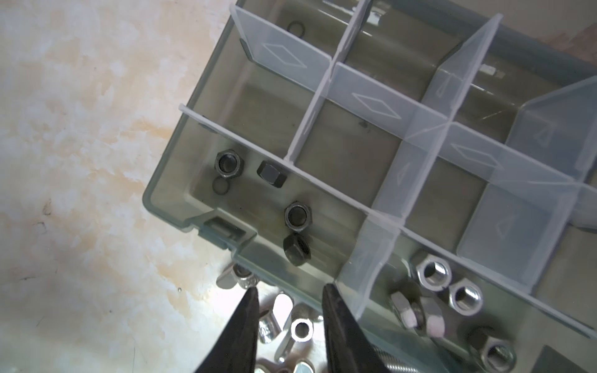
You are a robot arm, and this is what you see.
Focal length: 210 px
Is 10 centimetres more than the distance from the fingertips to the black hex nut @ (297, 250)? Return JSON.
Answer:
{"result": true}
